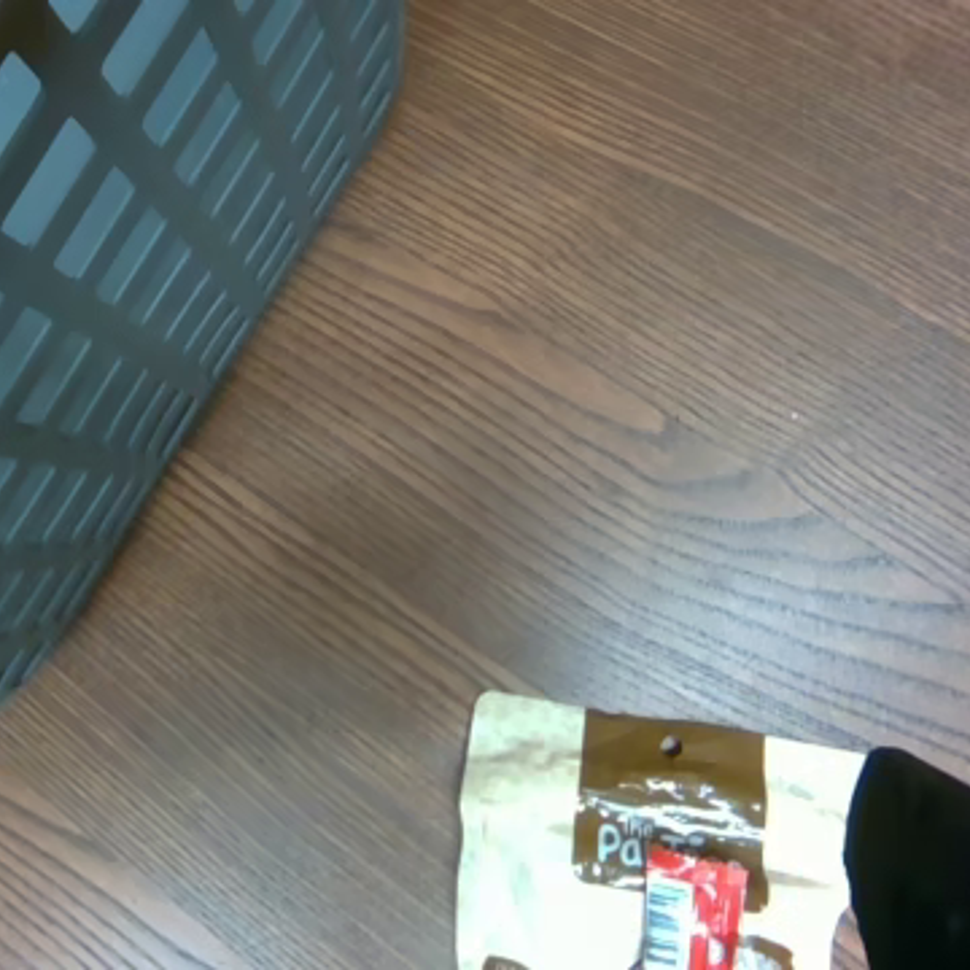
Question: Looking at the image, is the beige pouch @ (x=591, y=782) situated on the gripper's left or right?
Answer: Right.

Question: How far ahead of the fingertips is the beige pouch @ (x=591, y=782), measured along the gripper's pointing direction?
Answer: Roughly 18.5 centimeters.

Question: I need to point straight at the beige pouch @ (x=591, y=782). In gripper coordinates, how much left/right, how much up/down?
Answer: 8.4 centimeters to the right; 18.1 centimeters down.

